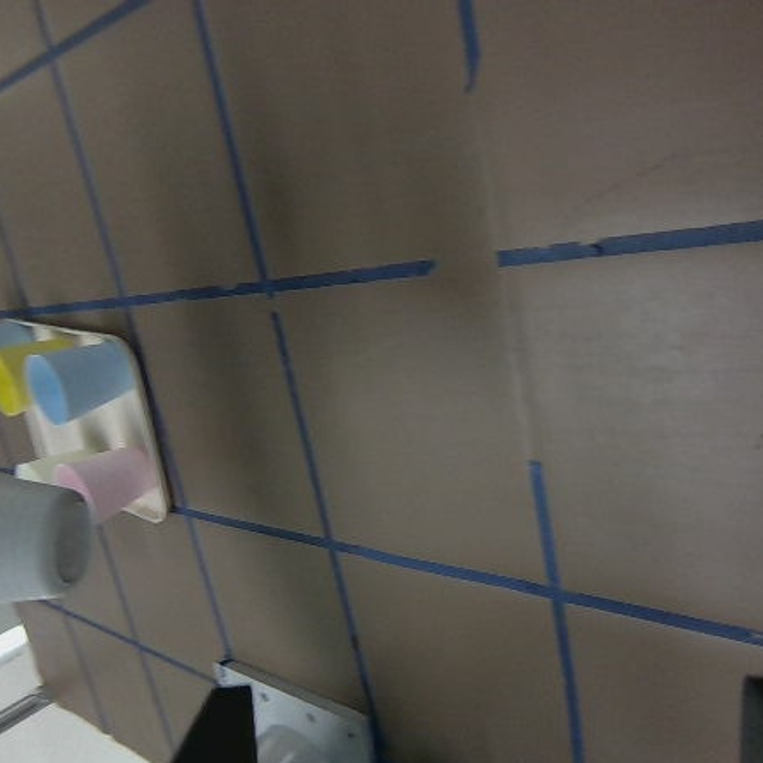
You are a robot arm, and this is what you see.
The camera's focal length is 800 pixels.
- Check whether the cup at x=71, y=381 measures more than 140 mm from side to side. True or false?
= False
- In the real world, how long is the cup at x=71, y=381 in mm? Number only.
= 105
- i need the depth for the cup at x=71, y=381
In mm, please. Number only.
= 784
